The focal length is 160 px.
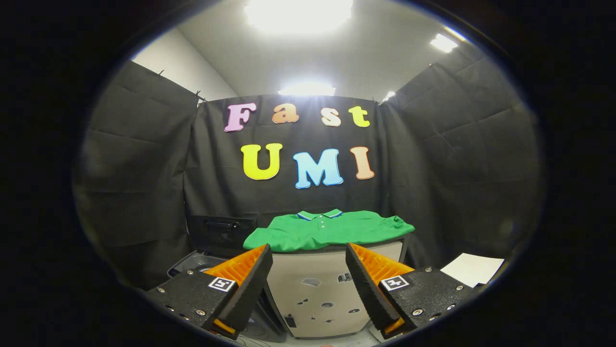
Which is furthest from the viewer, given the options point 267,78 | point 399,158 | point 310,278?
point 267,78

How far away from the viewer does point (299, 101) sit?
128.7 centimetres

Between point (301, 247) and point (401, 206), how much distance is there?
0.978 m

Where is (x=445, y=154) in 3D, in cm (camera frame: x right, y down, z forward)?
(80.7, -17.3, 68.9)

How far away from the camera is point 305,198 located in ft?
3.653

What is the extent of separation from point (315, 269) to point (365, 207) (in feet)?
2.866

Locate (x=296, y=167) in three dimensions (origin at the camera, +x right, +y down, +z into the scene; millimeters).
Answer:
(-118, -101, 1162)

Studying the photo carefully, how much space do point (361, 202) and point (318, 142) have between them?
607 millimetres

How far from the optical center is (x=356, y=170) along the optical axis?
45.25 inches

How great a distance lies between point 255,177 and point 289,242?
0.878 m

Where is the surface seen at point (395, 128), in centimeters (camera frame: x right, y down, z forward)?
(68.4, -48.2, 109.8)

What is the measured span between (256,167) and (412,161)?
1137mm

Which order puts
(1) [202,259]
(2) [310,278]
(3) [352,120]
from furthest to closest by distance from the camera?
(3) [352,120]
(1) [202,259]
(2) [310,278]

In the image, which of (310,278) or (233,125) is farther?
(233,125)

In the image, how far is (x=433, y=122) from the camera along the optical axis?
0.729 meters

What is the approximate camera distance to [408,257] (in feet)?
2.748

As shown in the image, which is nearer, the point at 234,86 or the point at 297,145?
the point at 297,145

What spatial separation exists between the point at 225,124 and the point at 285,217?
1.079 metres

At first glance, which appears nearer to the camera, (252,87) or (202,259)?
(202,259)

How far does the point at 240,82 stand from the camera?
7.486ft

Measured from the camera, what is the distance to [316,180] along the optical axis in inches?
44.74

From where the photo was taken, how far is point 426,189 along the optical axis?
2.757ft

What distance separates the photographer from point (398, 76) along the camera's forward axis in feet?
6.663
